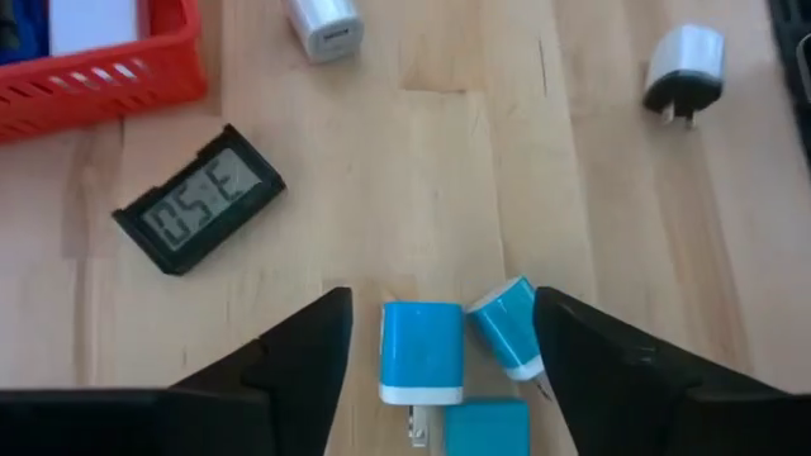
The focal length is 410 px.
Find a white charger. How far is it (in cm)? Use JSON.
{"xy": [323, 27], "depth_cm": 18.2}
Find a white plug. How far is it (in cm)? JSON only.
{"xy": [684, 69], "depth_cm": 20.3}
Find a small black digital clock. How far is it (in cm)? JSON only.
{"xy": [200, 215], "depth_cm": 17.5}
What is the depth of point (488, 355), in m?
0.190
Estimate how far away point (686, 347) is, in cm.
20.4
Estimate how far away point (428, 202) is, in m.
0.200
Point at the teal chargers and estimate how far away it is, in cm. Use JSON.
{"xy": [421, 351], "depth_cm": 15.6}
